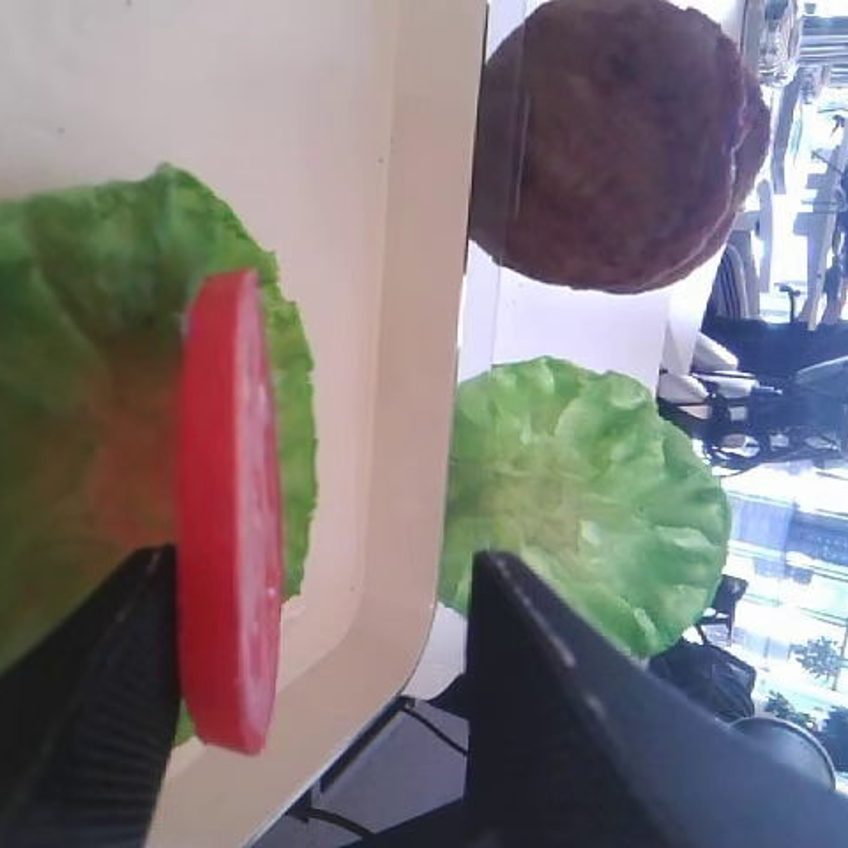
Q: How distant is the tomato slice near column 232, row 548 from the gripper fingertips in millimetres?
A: 20 mm
